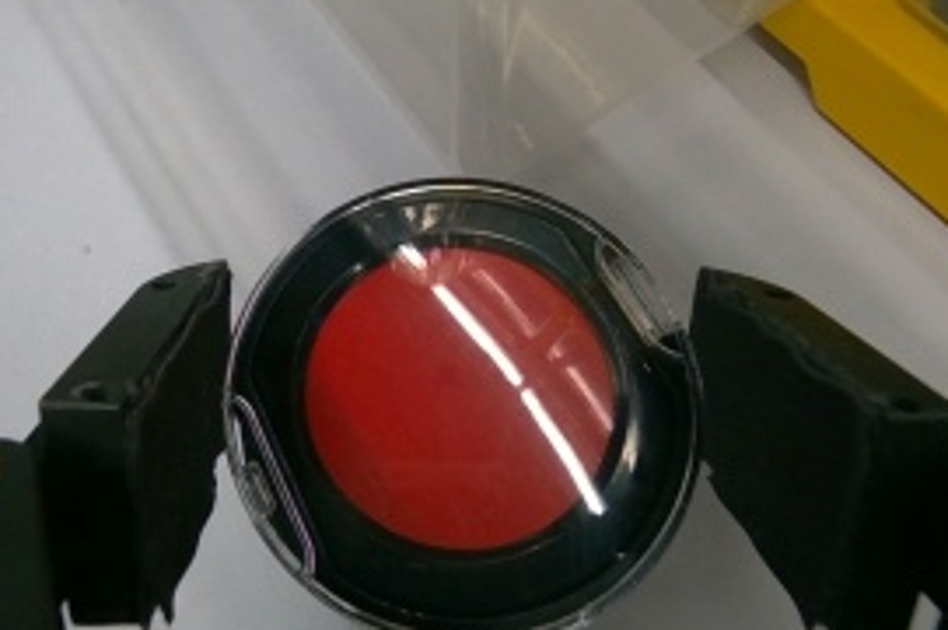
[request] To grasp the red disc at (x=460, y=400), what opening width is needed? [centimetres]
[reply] About 3.5 cm.
